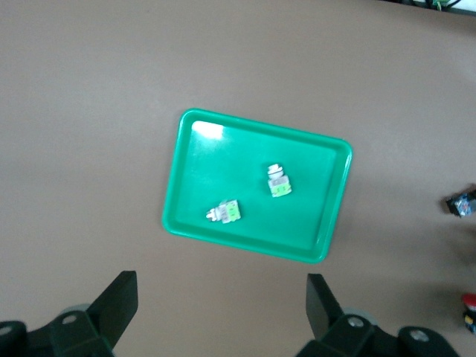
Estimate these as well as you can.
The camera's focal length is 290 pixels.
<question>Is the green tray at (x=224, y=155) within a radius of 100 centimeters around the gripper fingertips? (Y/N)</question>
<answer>Y</answer>
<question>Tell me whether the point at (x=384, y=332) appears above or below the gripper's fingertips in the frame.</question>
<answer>below</answer>
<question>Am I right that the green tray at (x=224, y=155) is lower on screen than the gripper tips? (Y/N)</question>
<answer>N</answer>
